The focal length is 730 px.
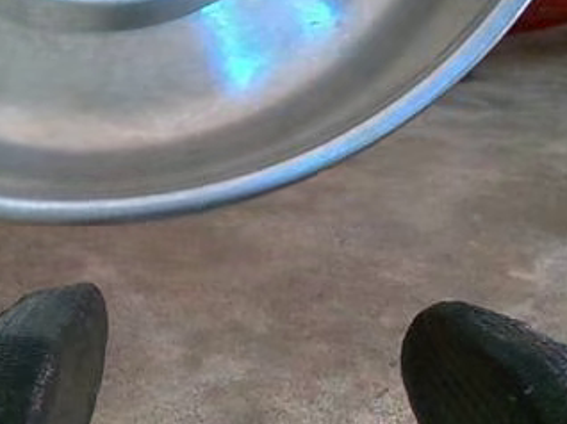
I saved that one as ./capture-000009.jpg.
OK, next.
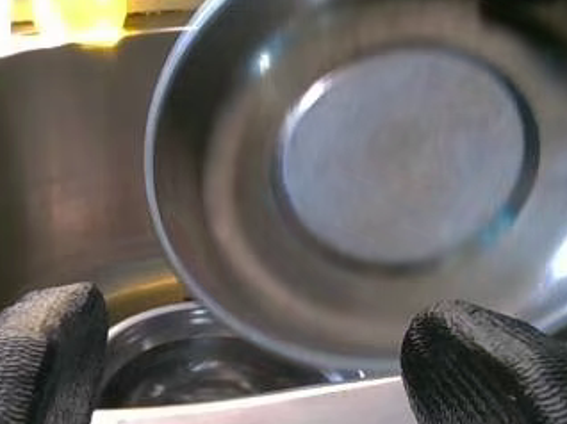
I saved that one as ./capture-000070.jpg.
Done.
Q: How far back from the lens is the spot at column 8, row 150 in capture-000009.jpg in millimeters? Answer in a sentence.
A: I'd estimate 139 mm.
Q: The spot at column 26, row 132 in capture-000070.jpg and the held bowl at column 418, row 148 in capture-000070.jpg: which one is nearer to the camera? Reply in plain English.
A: Should be the held bowl at column 418, row 148 in capture-000070.jpg.
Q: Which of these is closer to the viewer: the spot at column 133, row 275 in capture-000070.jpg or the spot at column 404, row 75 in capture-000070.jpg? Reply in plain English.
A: The spot at column 404, row 75 in capture-000070.jpg, by the look of it.
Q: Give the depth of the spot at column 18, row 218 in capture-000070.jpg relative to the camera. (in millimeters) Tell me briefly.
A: Maybe 487 mm.
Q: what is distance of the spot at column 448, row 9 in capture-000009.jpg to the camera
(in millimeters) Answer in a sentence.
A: It's roughly 145 mm from the lens.
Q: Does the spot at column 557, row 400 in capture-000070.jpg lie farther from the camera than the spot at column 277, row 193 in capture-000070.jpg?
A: no
